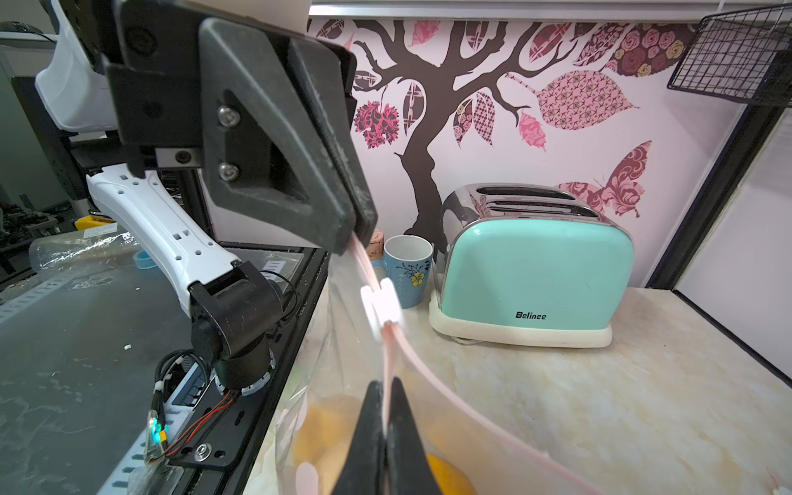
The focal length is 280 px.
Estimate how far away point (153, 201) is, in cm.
32.2
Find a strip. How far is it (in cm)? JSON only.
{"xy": [385, 385], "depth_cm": 8.6}
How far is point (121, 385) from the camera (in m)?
0.349
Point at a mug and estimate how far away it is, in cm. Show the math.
Location: (407, 270)
Endpoints: (390, 238), (425, 287)
Apparent size = √((425 − 390)² + (287 − 238)²) = 60 px
Real size ≈ 9.9 cm
Depth = focal length × real size ÷ apparent size = 280 × 9.9 ÷ 60 = 46.2 cm
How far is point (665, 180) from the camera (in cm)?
52.9
